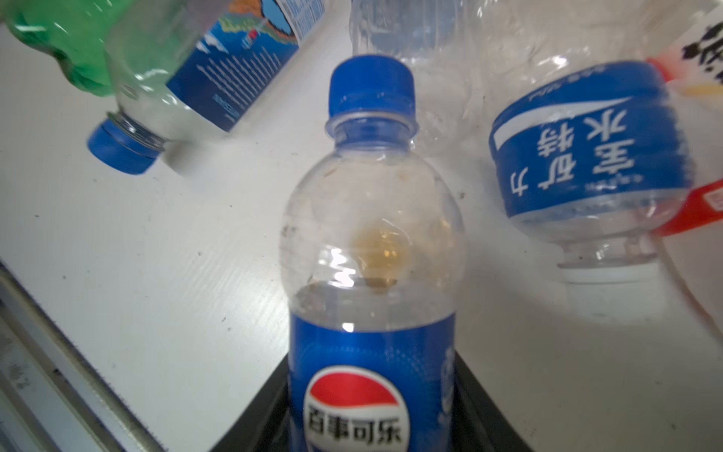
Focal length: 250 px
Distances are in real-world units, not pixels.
The distance from pixel (150, 286) to pixel (221, 197) is 7 cm.
Pixel (570, 184) sits 9 cm from the camera.
Along the camera's viewing axis, pixel (529, 206) is 11 cm out.
When pixel (462, 377) and pixel (144, 369) are compared by camera distance, the farther is pixel (144, 369).
The distance from the camera to pixel (246, 16) comes out to 14 cm.
The distance from the camera to pixel (221, 197) comes out to 18 cm.
Pixel (462, 377) and pixel (529, 206) sit about 7 cm from each other.
